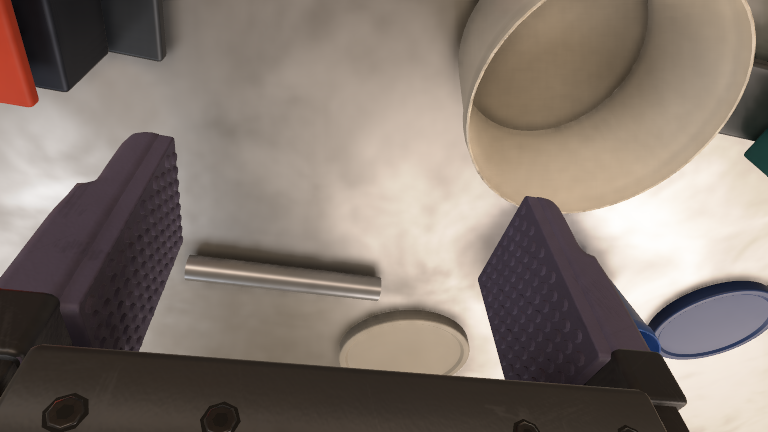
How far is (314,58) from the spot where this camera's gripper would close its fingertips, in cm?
10.1

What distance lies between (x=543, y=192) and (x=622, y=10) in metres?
0.08

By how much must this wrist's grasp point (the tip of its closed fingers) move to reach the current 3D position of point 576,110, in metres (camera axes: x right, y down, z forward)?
(0.105, -0.053, 0.090)

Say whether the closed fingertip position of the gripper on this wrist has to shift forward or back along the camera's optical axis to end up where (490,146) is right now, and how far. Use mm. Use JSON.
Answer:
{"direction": "forward", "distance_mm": 73}

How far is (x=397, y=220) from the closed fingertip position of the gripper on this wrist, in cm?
13.7

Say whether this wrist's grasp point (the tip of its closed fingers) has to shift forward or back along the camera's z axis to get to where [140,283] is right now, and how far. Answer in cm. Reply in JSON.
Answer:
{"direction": "back", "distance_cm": 3.3}

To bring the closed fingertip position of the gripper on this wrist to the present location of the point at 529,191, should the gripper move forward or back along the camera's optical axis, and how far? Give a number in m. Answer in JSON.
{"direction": "forward", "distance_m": 0.065}

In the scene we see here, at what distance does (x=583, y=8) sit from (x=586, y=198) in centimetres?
8.1

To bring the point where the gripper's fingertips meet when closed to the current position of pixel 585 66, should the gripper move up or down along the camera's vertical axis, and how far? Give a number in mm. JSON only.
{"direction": "up", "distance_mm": 70}

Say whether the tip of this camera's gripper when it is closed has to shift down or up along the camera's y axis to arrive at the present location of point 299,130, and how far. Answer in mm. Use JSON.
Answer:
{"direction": "up", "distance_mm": 44}

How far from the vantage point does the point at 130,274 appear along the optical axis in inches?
3.65

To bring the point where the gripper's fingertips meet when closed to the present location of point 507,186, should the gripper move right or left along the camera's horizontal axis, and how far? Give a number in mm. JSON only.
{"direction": "right", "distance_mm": 63}

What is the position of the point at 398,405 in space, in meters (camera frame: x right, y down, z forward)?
(0.002, 0.027, 0.064)

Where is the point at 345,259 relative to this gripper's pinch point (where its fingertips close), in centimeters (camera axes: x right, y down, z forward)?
(-1.5, 2.7, 15.6)

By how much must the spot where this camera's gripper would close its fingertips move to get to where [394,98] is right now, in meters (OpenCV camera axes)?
(0.015, -0.057, 0.083)

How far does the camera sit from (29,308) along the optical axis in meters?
0.07

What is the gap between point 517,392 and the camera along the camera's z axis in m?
0.07

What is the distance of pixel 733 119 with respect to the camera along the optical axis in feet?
0.72

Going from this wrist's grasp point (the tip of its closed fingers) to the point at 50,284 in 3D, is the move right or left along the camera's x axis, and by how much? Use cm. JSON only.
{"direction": "left", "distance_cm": 4.4}

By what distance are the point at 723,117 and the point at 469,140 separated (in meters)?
0.10
